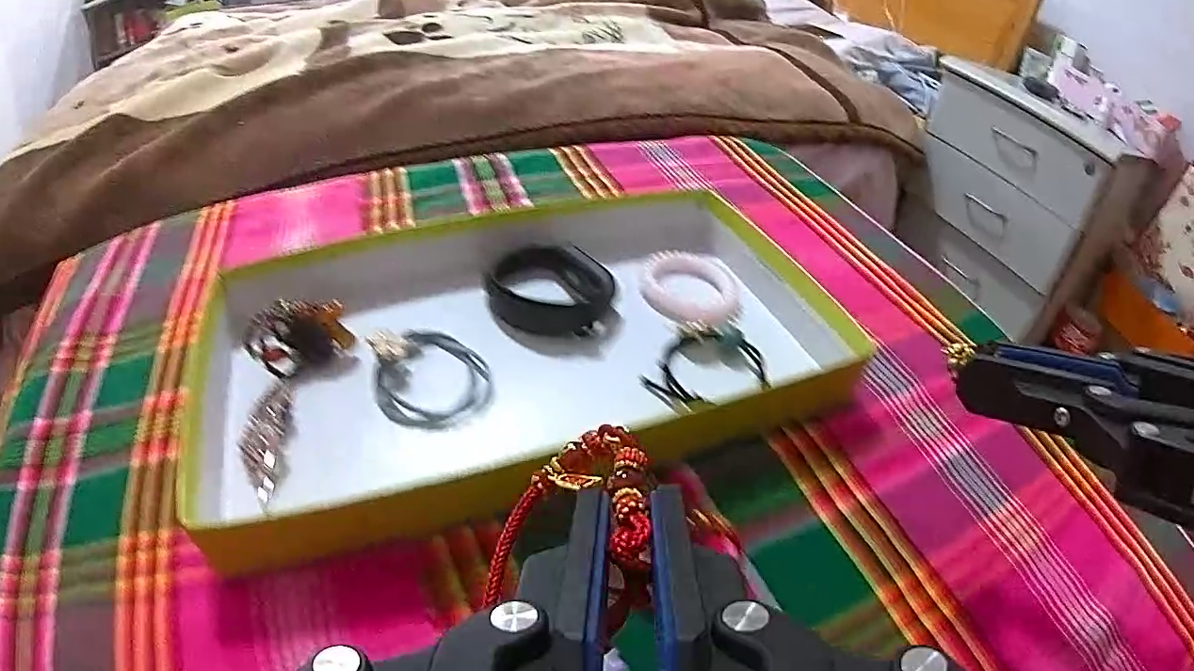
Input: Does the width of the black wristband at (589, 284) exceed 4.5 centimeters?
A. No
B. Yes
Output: B
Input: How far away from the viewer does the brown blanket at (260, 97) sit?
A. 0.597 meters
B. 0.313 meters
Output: A
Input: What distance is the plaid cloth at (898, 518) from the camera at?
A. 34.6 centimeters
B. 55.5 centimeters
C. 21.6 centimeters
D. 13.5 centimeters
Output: C
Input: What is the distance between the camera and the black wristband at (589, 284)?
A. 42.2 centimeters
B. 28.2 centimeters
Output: B
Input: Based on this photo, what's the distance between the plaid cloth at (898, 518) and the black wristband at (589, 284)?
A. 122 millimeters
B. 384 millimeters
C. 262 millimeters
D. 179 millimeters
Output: D
